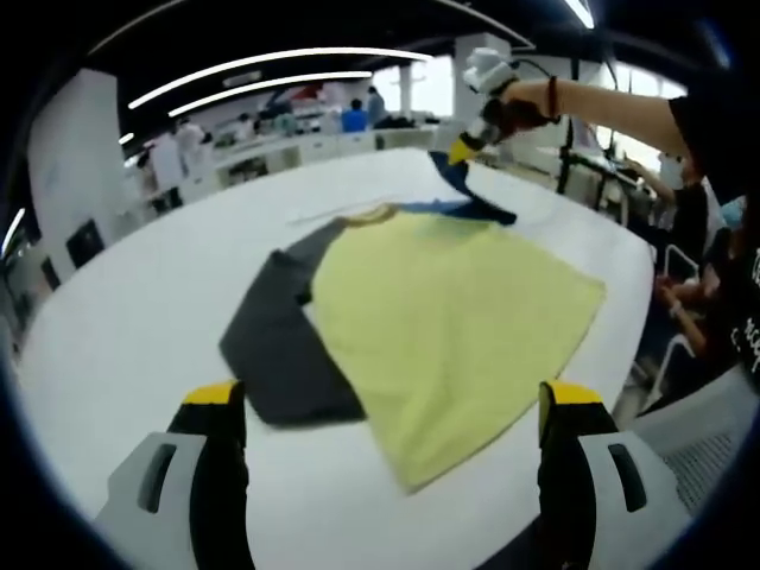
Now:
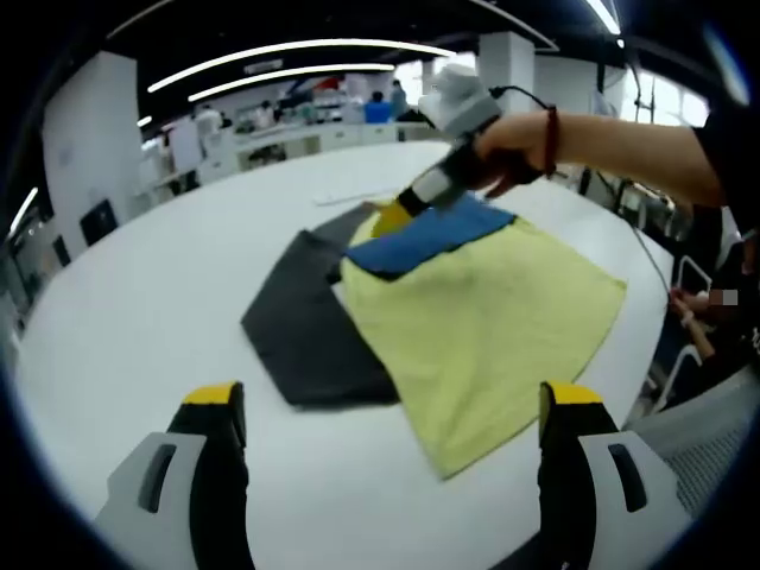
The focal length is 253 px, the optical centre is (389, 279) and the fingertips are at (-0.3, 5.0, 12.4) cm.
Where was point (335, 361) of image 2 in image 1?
[305, 381]
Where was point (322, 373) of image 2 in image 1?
[293, 393]
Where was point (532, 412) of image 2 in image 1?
[501, 423]
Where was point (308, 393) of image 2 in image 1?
[281, 413]
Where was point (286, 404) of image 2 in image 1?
[262, 423]
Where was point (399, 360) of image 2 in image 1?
[366, 377]
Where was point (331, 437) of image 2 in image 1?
[304, 453]
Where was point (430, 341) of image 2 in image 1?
[397, 357]
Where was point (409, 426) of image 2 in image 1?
[375, 442]
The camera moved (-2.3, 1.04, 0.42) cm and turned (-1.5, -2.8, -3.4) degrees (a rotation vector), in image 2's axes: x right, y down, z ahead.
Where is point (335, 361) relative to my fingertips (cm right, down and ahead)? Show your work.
Match in image 1: (305, 381)
Lens distortion: too large to triangulate
Depth by eye ≈ 19.9 cm
Right of the camera ≈ -4.5 cm
Down from the camera ≈ 6.8 cm
From the fingertips = (right, down, depth) - fingertips = (-4.5, 6.8, 19.9) - (-0.3, 5.0, 12.4) = (-4.2, 1.8, 7.5) cm
Between the fingers? no
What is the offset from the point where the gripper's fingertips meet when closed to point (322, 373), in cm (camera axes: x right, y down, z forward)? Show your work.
Match in image 1: (293, 393)
Lens distortion: too large to triangulate
Depth by eye ≈ 18.9 cm
Right of the camera ≈ -5.4 cm
Down from the camera ≈ 7.6 cm
From the fingertips = (right, down, depth) - fingertips = (-5.4, 7.6, 18.9) - (-0.3, 5.0, 12.4) = (-5.1, 2.6, 6.5) cm
Between the fingers? no
